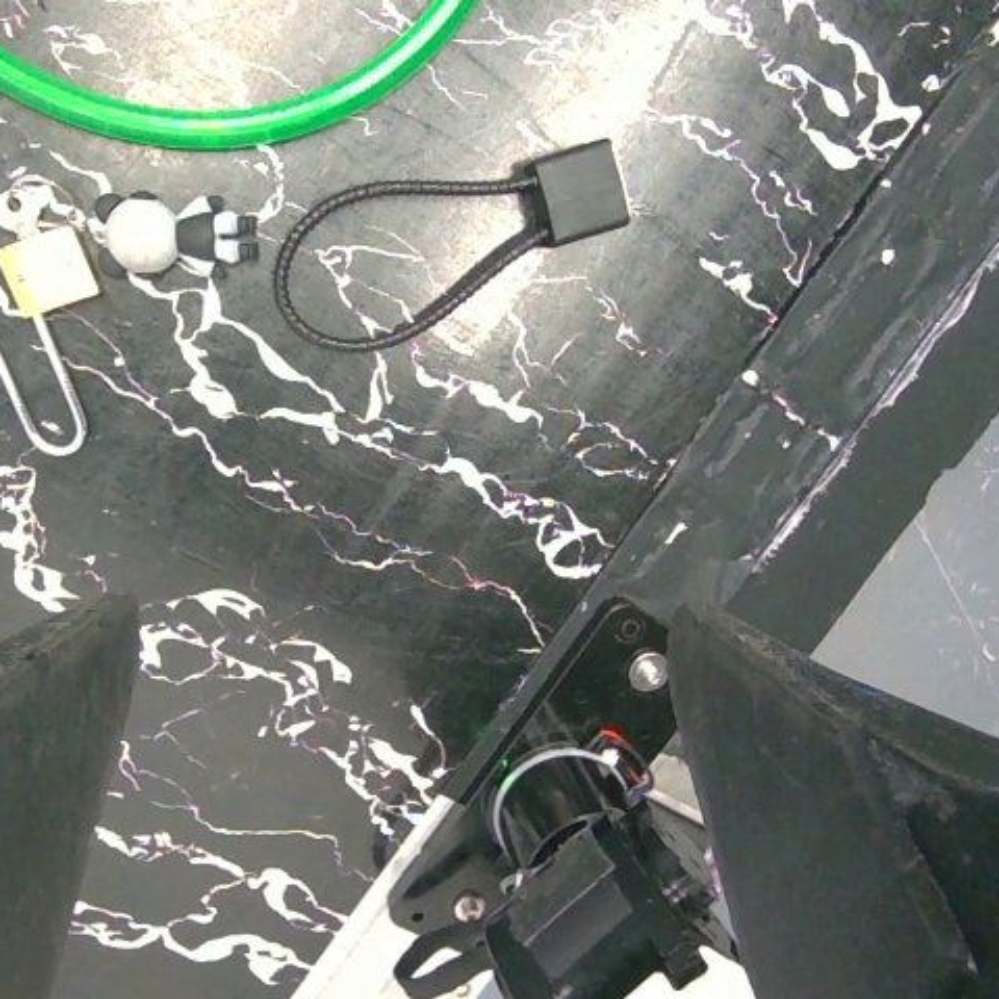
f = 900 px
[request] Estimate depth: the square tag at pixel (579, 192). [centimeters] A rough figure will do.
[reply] It's about 34 cm away.
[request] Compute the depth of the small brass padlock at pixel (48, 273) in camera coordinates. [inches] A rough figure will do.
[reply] 13 in, roughly.
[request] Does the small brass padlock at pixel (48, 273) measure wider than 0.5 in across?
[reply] yes
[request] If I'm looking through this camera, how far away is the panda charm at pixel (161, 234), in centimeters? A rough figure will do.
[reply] It's roughly 32 cm from the lens.
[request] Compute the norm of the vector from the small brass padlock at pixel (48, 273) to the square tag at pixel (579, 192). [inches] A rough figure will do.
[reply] That's roughly 8 in.
